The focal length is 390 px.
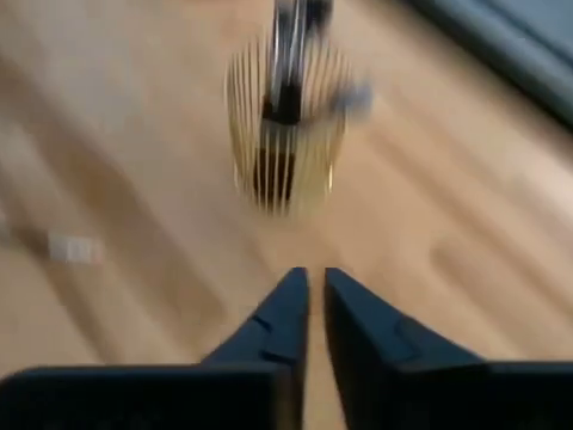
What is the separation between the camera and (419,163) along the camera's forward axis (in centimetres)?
32.1

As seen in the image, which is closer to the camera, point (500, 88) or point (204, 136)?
point (204, 136)

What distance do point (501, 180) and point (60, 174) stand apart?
0.356 m

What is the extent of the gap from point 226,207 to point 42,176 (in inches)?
5.80

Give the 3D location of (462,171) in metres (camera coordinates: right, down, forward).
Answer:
(0.146, -0.036, 0.320)

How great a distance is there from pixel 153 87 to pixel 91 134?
0.219 ft

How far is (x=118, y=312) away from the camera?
0.263m

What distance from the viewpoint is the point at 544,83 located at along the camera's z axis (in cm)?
34.2

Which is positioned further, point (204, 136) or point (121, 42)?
point (121, 42)

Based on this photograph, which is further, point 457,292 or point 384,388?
point 457,292

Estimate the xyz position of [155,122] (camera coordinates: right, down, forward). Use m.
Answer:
(-0.110, -0.078, 0.325)

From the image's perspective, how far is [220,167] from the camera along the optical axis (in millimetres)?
311

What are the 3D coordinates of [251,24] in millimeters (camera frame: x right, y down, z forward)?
(-34, -186, 375)

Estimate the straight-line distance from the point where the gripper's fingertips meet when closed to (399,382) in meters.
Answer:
0.054

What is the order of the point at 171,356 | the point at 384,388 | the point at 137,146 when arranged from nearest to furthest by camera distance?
the point at 384,388 → the point at 171,356 → the point at 137,146

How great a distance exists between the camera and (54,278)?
0.270m

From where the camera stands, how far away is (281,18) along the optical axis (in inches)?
8.35

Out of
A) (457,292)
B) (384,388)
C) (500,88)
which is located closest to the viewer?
(384,388)

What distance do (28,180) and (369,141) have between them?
0.904ft

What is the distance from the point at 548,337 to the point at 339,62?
0.921 ft

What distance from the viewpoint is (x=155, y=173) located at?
30.6 cm

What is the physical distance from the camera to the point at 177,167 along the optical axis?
1.015ft

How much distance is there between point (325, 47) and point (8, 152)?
289mm

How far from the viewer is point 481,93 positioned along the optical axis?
1.159 feet

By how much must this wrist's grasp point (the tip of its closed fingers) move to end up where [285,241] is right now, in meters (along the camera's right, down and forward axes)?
(-0.011, 0.001, 0.180)

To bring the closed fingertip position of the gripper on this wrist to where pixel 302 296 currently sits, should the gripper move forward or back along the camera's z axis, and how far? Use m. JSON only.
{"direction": "back", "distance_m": 0.025}

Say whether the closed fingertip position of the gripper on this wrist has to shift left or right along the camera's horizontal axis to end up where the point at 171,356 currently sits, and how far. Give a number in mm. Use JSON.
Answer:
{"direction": "left", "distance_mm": 86}
